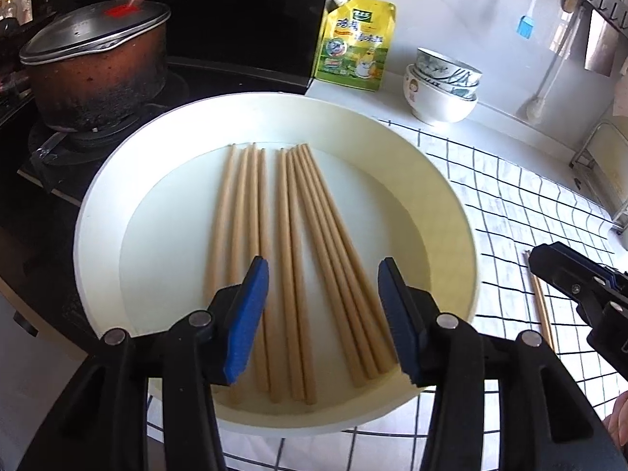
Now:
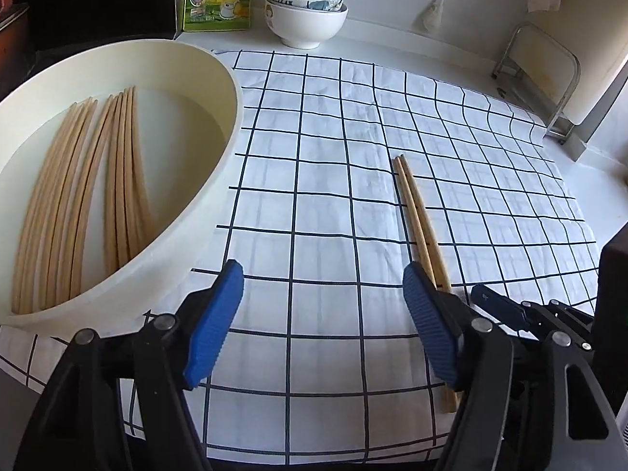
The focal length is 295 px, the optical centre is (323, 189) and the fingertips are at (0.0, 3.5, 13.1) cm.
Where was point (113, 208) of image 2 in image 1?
[335, 282]
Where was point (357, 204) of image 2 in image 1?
[502, 291]
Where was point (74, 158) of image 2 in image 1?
[262, 208]
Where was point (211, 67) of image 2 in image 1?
[411, 156]
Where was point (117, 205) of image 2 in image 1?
[339, 280]
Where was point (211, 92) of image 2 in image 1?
[402, 177]
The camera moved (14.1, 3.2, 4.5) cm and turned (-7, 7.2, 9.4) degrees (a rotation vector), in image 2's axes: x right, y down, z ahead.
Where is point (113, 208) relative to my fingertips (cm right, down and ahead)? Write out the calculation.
In image 1: (335, 282)
Lens distortion: too large to triangulate
Depth ≈ 17.2 cm
Right of the camera ≈ -15.0 cm
Down from the camera ≈ 1.3 cm
From the fingertips = (right, down, depth) - fingertips = (-15.0, 1.3, 17.2) - (0.0, 3.5, 13.1) = (-15.0, -2.2, 4.1) cm
Is that point where the fingertips would close? no
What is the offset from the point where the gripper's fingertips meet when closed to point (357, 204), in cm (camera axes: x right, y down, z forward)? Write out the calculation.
In image 1: (502, 291)
Lens distortion: too large to triangulate
Depth ≈ 25.0 cm
Right of the camera = (x - centre x) · depth / focal length = (357 - 323) · 25.0 / 295 = 2.9 cm
Down from the camera = (y - centre y) · depth / focal length = (204 - 189) · 25.0 / 295 = 1.3 cm
From the fingertips = (right, down, depth) - fingertips = (2.9, 1.3, 25.0) - (0.0, 3.5, 13.1) = (2.9, -2.2, 11.9) cm
Is that point where the fingertips would close? no
